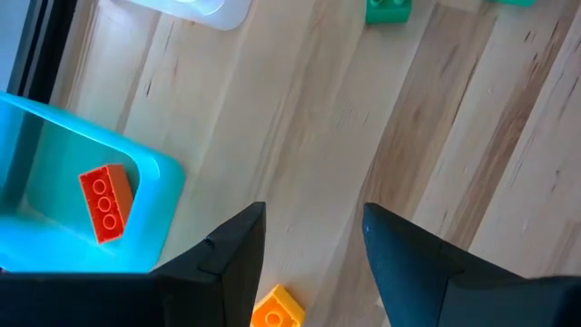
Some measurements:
> Taking max over x of the image's centre point and the teal bin seen at x=54, y=163, which would be picked, the object or the centre?
1. the centre
2. the object
1.
> Would the red block seen at x=104, y=202 sit on the right once the photo is rotated through 180 degrees?
1. no
2. yes
2.
